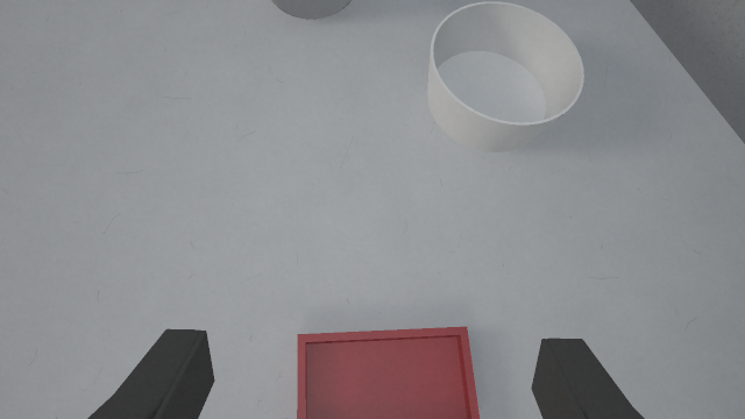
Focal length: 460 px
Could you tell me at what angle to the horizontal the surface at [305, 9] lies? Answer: 90 degrees.
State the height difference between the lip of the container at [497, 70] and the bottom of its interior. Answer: 38 millimetres.
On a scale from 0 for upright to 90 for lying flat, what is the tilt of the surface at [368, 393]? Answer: 90 degrees.
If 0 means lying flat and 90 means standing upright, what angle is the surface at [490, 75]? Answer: 0 degrees.
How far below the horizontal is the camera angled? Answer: 66 degrees.
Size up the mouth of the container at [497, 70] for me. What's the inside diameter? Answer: 95 millimetres.
